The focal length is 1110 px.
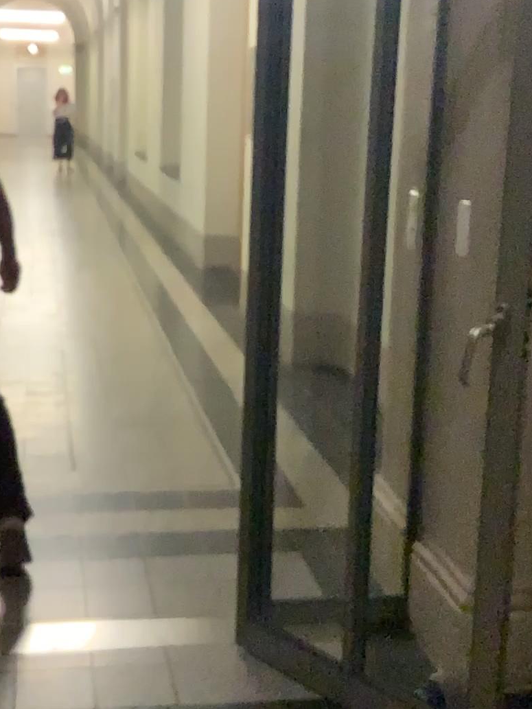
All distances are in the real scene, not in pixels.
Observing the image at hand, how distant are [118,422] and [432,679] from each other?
238 cm

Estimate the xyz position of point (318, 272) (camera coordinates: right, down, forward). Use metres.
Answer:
(0.21, -0.33, 4.50)

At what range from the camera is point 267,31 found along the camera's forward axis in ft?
9.50

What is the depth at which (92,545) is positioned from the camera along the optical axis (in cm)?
369

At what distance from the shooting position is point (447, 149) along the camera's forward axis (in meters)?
2.89

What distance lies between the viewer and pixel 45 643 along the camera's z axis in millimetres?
3017

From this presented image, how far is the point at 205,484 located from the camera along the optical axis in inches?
169

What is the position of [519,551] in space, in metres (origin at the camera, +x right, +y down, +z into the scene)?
(0.63, 0.49, 2.87)

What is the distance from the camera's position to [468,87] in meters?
2.80

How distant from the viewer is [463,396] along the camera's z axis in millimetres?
2953

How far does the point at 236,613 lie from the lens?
3.25 m

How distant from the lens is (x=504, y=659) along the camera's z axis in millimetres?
2911

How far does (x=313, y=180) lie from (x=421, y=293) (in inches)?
62.2

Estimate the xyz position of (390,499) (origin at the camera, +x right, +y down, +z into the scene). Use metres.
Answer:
(0.32, 0.37, 2.90)
